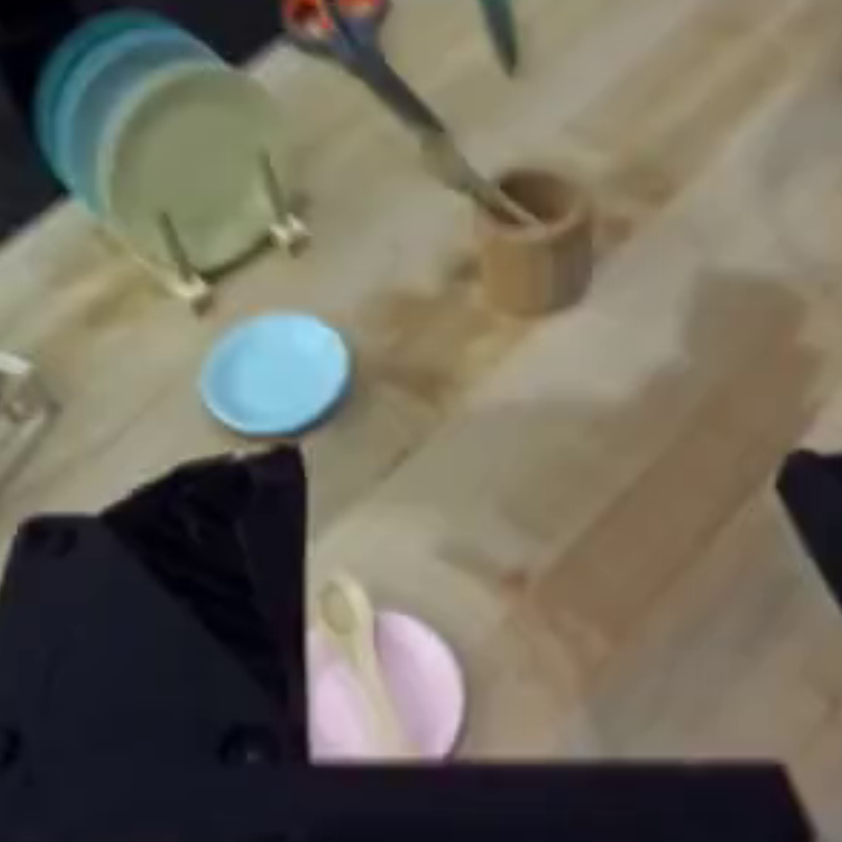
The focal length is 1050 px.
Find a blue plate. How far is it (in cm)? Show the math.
Location: (274, 372)
Endpoints: (202, 375), (349, 375)
Span in the image = 349 − 202 = 147 px
Physical span ≈ 7.9 cm
Depth = focal length × physical span / span in the image = 1050 × 7.9 / 147 = 56.4 cm
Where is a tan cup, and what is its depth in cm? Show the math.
Location: (535, 254)
Endpoints: (534, 168), (534, 314)
Span in the image = 314 − 168 = 146 px
Physical span ≈ 7.6 cm
Depth = focal length × physical span / span in the image = 1050 × 7.6 / 146 = 54.7 cm
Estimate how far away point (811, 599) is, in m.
0.433
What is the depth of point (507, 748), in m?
0.421
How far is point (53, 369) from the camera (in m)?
0.600
